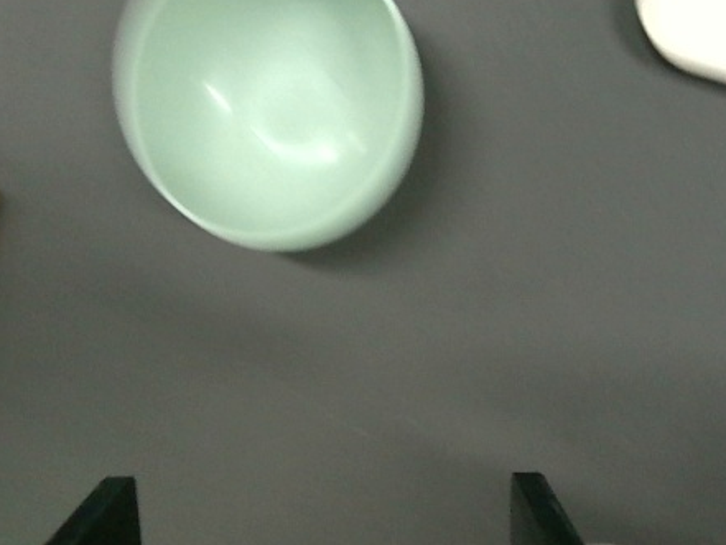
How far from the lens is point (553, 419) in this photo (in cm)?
33.4

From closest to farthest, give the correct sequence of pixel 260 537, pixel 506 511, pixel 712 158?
pixel 712 158
pixel 506 511
pixel 260 537

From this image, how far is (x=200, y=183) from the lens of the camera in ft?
1.024

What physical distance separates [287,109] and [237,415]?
0.176m

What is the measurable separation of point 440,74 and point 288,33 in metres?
0.079

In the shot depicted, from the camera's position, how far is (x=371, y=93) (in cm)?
30.9

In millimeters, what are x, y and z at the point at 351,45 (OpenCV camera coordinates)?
(-6, -110, 310)

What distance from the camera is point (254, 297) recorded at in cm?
35.5

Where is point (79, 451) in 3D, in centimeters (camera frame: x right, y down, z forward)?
(-17.7, 11.2, 39.7)

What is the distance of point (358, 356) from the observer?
0.349 metres

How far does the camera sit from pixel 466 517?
354 mm

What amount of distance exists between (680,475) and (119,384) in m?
0.318

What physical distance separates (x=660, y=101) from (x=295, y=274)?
0.201 meters

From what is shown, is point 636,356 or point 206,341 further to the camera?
point 206,341

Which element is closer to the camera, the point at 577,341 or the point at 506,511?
the point at 577,341

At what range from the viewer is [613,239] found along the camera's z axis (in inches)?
12.29

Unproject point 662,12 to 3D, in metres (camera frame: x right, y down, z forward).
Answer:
(0.135, -0.117, 0.284)

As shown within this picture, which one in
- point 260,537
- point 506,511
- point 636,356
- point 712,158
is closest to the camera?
point 712,158

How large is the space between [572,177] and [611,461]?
0.150 m

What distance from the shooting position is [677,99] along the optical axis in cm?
29.5

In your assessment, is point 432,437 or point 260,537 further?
point 260,537

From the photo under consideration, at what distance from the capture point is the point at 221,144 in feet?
1.069

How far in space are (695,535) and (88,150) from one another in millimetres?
391
